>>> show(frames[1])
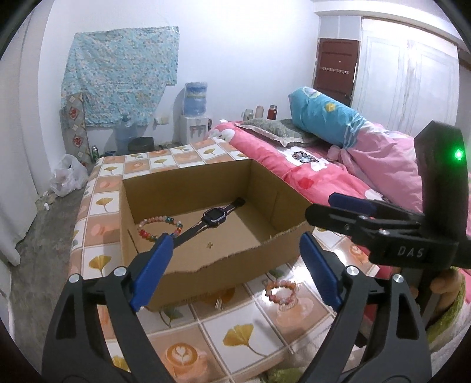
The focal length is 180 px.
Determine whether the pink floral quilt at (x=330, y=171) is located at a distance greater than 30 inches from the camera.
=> no
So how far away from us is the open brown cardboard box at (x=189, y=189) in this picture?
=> 15.0 inches
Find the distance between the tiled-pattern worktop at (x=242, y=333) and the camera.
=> 7.8 inches
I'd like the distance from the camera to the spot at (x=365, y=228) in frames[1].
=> 3.8 inches
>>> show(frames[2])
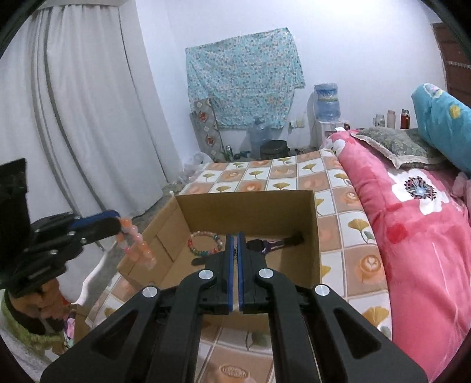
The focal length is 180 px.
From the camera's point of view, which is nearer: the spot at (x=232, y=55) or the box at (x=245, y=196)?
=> the box at (x=245, y=196)
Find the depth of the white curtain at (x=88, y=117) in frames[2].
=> 39.4 inches
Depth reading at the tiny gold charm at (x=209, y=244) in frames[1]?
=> 13.2 inches
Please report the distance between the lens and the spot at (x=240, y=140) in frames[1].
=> 29.8 inches
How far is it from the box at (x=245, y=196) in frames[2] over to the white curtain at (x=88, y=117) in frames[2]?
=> 58.1 inches
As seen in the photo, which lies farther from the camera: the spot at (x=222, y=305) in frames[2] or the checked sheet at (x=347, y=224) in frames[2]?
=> the checked sheet at (x=347, y=224) in frames[2]
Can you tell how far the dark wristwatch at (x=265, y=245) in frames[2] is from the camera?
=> 13.5 inches
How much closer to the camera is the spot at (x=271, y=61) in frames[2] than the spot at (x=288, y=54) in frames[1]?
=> 23.0 inches
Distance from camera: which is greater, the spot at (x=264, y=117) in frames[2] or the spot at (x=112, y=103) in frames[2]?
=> the spot at (x=264, y=117) in frames[2]
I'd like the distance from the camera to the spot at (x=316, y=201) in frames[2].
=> 16.8 inches
